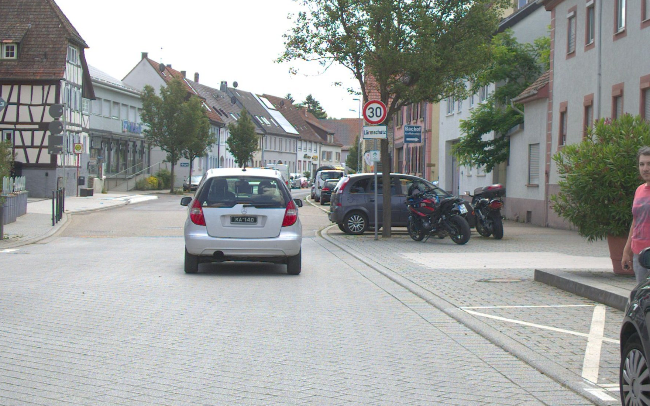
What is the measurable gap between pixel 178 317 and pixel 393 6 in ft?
54.3

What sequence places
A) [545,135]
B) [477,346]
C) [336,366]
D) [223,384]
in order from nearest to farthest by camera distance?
[223,384] < [336,366] < [477,346] < [545,135]

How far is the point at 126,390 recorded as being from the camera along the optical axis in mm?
8772

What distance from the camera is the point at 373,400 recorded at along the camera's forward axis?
8.36 m

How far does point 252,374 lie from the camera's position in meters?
9.57

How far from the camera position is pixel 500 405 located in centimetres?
824

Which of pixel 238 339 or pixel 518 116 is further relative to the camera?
pixel 518 116

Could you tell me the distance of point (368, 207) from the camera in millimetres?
33285

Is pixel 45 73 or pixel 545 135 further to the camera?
pixel 45 73

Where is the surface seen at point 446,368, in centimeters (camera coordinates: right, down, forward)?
(94, 127, 978)

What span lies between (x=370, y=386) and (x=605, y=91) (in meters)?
26.3

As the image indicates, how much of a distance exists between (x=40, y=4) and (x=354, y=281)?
57.8m

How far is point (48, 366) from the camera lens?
9715 millimetres

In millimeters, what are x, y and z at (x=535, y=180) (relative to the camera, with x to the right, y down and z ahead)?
(7244, -771, 43509)

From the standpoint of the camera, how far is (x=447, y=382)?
29.9 feet

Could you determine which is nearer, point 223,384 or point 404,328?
point 223,384

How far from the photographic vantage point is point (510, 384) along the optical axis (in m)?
9.02

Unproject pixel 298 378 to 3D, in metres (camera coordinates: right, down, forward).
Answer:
(-0.20, 1.27, 9.28)

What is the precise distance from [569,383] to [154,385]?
2930mm

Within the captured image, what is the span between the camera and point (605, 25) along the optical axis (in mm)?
33943

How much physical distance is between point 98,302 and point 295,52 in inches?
700

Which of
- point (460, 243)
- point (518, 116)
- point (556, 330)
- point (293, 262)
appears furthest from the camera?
point (518, 116)

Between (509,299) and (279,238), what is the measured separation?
4.56m
